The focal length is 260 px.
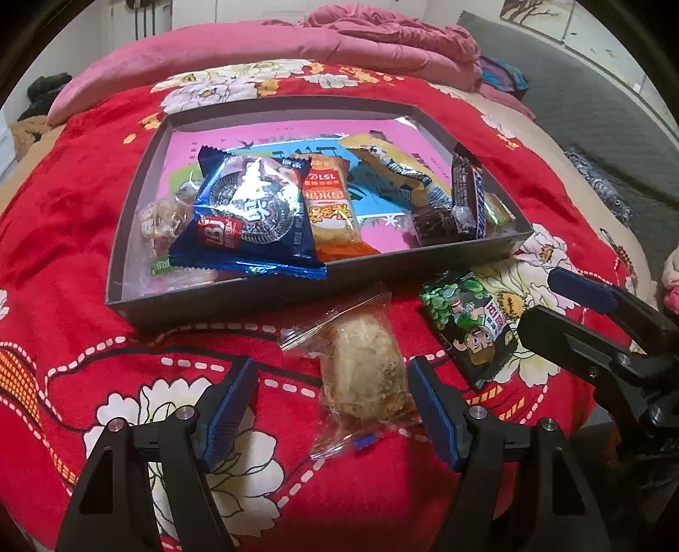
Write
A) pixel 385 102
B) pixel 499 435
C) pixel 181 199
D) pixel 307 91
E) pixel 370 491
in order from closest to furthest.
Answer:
1. pixel 499 435
2. pixel 370 491
3. pixel 181 199
4. pixel 385 102
5. pixel 307 91

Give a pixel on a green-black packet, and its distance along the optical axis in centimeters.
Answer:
(471, 322), 13.4 centimeters

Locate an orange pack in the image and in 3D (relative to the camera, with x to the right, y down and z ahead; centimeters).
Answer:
(333, 208), at (0.0, -4.8, 14.6)

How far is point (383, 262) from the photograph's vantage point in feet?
0.439

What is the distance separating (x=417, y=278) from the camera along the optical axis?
0.162 m

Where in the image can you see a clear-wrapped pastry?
(364, 374)

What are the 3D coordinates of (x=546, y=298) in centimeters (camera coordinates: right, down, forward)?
(18.3, 0.6, 17.1)

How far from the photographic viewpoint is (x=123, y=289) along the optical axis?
109 millimetres

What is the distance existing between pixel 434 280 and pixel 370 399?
3.31 inches

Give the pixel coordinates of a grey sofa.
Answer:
[594,106]

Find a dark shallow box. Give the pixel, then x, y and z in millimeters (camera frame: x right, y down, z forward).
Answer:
(221, 301), at (-54, 5, 118)

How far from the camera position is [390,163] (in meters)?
0.180

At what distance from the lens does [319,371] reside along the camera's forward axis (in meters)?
0.125

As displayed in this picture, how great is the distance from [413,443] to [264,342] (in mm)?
93

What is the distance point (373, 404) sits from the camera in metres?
0.103

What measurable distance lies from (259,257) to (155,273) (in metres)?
0.063

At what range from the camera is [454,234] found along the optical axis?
0.161 meters

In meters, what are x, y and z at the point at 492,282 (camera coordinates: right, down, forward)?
(0.123, -0.007, 0.178)

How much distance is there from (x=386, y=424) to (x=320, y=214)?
0.382 feet

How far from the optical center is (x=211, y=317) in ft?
0.415

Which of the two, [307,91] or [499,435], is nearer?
[499,435]

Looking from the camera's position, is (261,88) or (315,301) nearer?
(315,301)

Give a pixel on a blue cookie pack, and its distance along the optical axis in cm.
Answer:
(251, 216), 10.7 cm
